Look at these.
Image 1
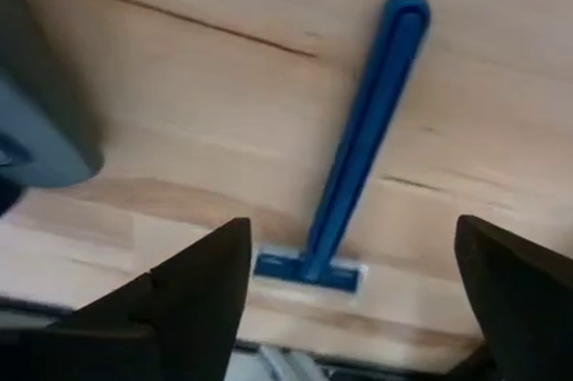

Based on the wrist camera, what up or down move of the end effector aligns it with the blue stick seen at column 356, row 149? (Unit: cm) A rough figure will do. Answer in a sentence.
In the wrist camera image, the vertical offset of the blue stick seen at column 356, row 149 from the gripper's pointing line is 2 cm up.
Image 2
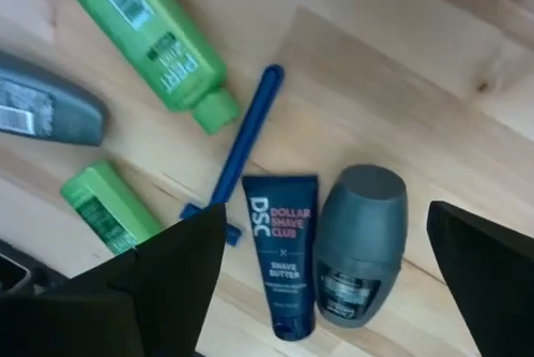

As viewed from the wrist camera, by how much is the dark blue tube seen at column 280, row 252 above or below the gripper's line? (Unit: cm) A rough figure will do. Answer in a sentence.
In the gripper's frame, the dark blue tube seen at column 280, row 252 sits relative to its pointing line, up or down, at 7 cm down.
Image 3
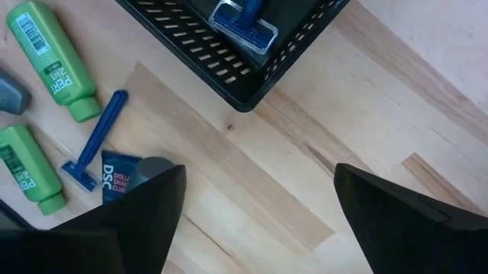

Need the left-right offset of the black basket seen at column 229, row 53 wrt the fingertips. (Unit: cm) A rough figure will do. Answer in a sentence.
Lining my fingers up with the black basket seen at column 229, row 53 takes a sideways move of 2 cm to the left.
